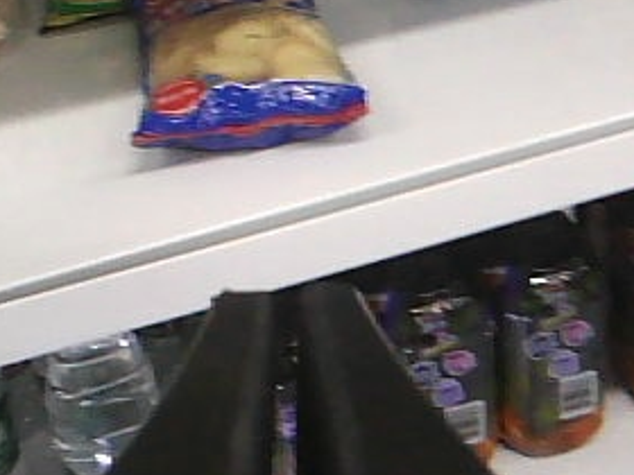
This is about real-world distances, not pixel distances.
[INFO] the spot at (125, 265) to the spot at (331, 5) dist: 28 cm.
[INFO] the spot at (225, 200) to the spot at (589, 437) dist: 36 cm.
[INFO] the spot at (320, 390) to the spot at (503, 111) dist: 48 cm.
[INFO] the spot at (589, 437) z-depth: 76 cm.
